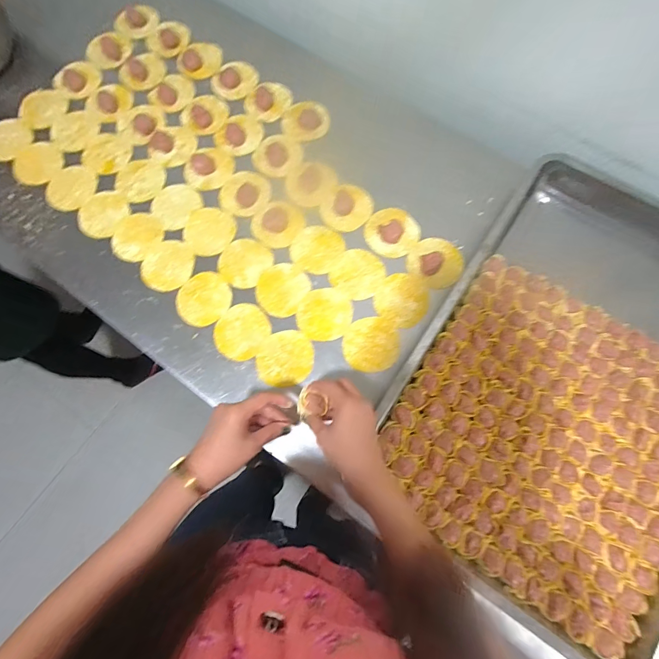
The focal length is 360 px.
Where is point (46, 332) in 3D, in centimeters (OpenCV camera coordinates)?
(-71.8, 0.7, 90.2)

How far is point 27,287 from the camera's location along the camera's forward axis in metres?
0.828

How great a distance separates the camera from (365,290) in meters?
0.545

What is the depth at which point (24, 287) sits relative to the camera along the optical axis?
82.3cm

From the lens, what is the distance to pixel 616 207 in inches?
23.41

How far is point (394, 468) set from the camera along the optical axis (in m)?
0.458

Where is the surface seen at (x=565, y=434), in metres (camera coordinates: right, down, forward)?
(0.303, 0.135, 0.457)

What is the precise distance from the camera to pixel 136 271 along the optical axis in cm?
56.5

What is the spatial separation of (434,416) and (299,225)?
0.355 meters

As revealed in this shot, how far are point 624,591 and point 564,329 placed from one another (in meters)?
0.313

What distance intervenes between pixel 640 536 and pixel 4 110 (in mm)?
1201

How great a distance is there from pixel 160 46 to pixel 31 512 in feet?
4.689

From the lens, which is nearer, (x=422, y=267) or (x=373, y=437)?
(x=373, y=437)

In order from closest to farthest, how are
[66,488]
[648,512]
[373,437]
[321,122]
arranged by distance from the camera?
[373,437] → [648,512] → [321,122] → [66,488]

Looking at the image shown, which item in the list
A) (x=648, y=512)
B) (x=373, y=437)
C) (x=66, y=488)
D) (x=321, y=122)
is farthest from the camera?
(x=66, y=488)

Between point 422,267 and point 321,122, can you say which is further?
point 321,122

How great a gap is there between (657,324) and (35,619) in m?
0.828

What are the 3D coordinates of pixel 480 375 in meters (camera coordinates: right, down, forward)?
(0.205, 0.063, 0.484)

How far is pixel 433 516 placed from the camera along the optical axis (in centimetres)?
43.5

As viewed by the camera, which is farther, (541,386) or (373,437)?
(541,386)

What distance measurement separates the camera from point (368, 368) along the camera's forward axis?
0.514 m

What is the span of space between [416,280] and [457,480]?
11.10 inches

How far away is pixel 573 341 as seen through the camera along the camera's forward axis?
489 mm
